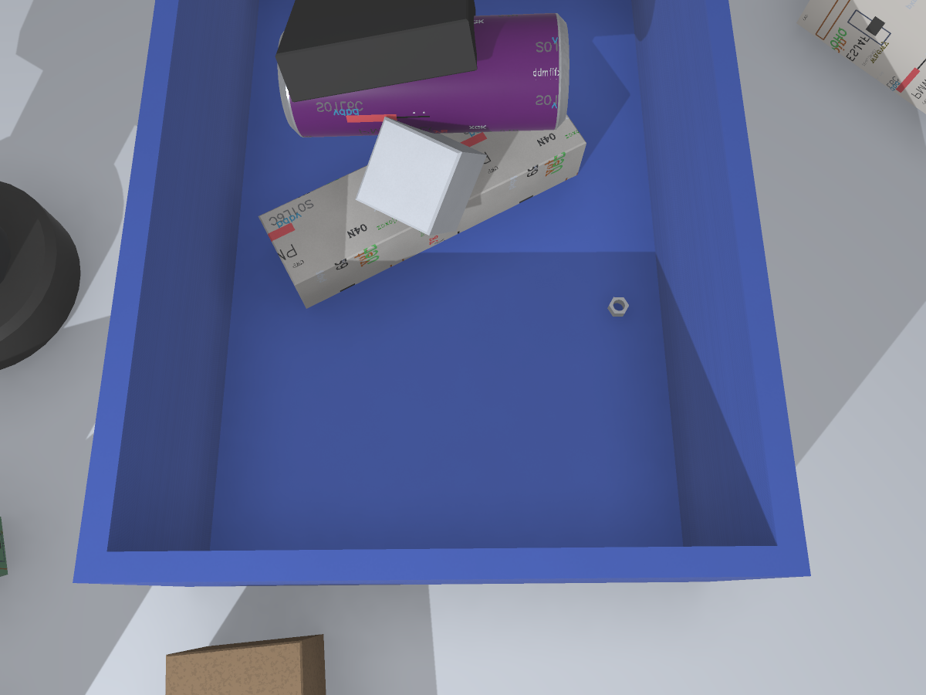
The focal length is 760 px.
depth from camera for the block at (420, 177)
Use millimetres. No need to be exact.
357
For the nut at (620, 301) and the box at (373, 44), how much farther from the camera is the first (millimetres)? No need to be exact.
98
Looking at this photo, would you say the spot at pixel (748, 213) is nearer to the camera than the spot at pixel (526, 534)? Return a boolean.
True
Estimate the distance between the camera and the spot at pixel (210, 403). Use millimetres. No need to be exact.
386
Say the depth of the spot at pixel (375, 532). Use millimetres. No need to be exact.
388
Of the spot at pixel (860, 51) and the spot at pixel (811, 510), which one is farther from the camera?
spot at pixel (860, 51)
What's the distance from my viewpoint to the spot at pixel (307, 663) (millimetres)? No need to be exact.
329
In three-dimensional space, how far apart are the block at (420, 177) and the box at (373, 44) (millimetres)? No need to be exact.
61
